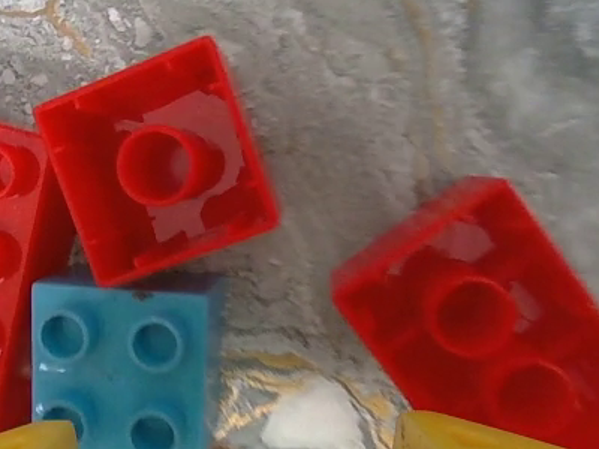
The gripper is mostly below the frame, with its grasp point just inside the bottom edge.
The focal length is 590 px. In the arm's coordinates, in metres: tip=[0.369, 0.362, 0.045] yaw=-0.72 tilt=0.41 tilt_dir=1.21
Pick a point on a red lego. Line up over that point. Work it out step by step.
Red lego: pixel (156, 160)
Going straight down, the gripper lands at: (255, 389)
Gap right in the picture ≈ -0.013 m
Gap up in the picture ≈ 0.046 m
Picture right, in the arm's axes = (cos(yaw), sin(yaw)) = (cos(-0.72), sin(-0.72)) = (0.752, -0.659)
Picture up, in the arm's axes = (-sin(yaw), cos(yaw)) = (0.659, 0.752)
Move = gap right * picture right + gap up * picture up = -0.013 * (0.752, -0.659) + 0.046 * (0.659, 0.752) = (0.021, 0.043) m
New position = tip + move = (0.369, 0.362) + (0.021, 0.043) = (0.390, 0.405) m
Length of the move = sqrt(0.021^2 + 0.043^2) = 0.048 m
Lined up before the move (within 0.02 m)? 0.048 >= 0.02, so no
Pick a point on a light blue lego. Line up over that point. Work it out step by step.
Light blue lego: pixel (126, 362)
Going straight down, the gripper lands at: (255, 389)
Gap right in the picture ≈ -0.020 m
Gap up in the picture ≈ 0.011 m
Picture right, in the arm's axes = (cos(yaw), sin(yaw)) = (cos(-0.72), sin(-0.72)) = (0.752, -0.659)
Picture up, in the arm's axes = (-sin(yaw), cos(yaw)) = (0.659, 0.752)
Move = gap right * picture right + gap up * picture up = -0.020 * (0.752, -0.659) + 0.011 * (0.659, 0.752) = (-0.008, 0.021) m
New position = tip + move = (0.369, 0.362) + (-0.008, 0.021) = (0.361, 0.383) m
Length of the move = sqrt((-0.008)^2 + 0.021^2) = 0.022 m
Lined up before the move (within 0.02 m)? 0.022 >= 0.02, so no
